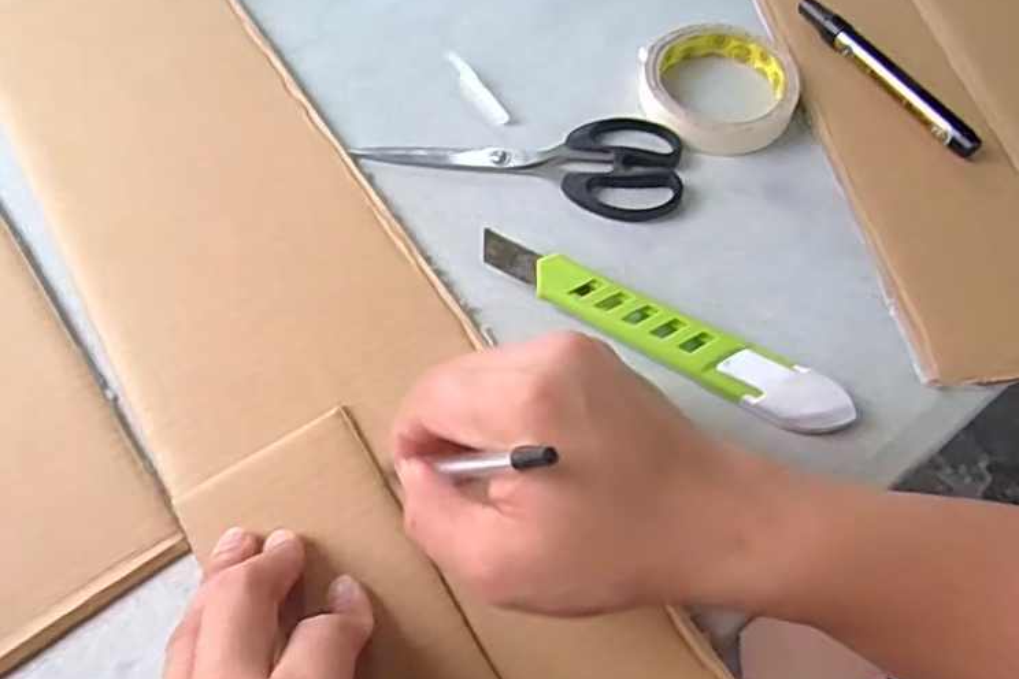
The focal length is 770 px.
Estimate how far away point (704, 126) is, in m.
0.447
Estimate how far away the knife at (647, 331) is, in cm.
36.5
